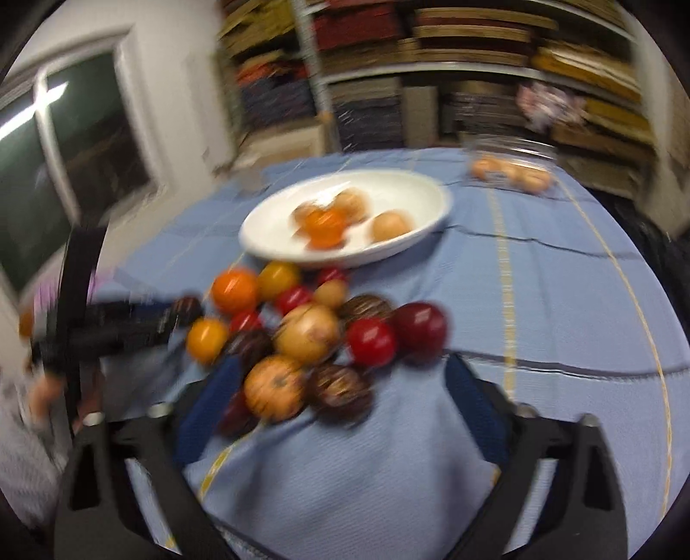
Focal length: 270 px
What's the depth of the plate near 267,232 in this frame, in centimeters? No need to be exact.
Roughly 34 centimeters.
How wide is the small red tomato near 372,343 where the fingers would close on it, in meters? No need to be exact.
Around 0.03 meters, I'd say.
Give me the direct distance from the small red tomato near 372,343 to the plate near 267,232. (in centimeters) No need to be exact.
The distance is about 24 centimeters.
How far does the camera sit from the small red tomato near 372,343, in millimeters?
152 millimeters.
